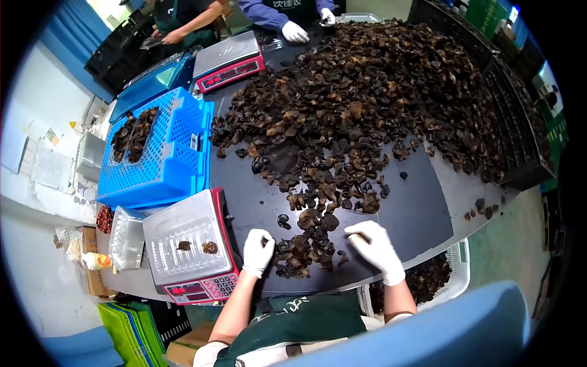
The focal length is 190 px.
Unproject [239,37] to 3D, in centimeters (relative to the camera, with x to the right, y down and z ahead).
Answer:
(-21.0, -67.0, 62.8)

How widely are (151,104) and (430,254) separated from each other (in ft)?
3.584

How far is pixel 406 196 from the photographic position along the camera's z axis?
1.565 feet

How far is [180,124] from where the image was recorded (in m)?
0.531

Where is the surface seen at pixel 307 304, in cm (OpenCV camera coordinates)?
(4.0, 22.7, 30.8)

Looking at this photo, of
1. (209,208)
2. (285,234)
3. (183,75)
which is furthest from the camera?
(183,75)

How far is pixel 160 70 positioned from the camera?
0.598 m

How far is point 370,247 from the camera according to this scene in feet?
1.118

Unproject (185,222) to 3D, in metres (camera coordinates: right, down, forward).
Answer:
(-0.274, 0.099, 0.450)

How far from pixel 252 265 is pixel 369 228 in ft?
0.918

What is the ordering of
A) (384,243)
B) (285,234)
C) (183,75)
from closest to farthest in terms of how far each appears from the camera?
(384,243) → (285,234) → (183,75)

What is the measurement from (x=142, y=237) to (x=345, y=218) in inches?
28.62

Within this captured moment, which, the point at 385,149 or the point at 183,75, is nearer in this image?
the point at 385,149

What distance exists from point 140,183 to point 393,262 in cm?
69.8

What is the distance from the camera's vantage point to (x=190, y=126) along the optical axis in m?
0.575

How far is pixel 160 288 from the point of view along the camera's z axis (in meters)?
0.509

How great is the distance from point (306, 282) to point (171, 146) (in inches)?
21.13

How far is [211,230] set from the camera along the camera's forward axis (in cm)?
43.0

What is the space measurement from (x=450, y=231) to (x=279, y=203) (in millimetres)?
576

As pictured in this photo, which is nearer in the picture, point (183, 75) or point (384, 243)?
point (384, 243)

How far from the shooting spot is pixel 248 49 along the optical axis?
23.67 inches

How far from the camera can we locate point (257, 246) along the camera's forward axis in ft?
1.453
